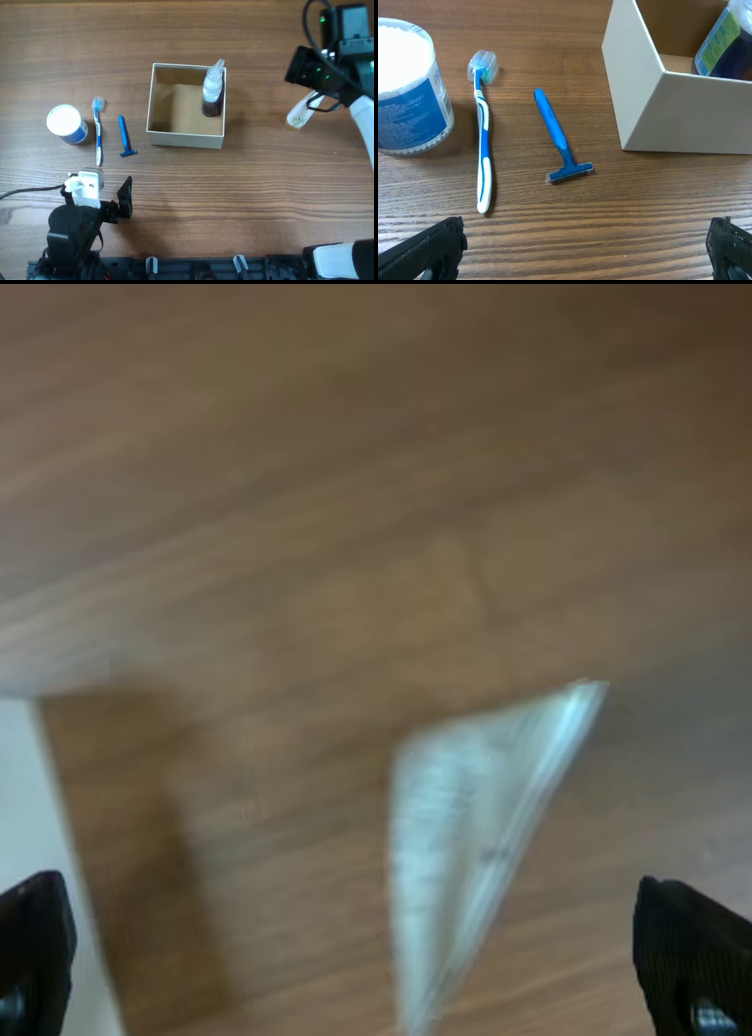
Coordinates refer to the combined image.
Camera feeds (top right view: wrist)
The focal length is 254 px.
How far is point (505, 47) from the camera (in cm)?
33.2
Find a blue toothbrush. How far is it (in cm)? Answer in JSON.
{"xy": [483, 136], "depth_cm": 23.4}
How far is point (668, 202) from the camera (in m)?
0.24
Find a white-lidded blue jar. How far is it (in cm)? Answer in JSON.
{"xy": [387, 81], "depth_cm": 16.8}
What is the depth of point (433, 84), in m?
0.19
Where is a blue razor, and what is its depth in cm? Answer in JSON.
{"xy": [558, 141], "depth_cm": 23.8}
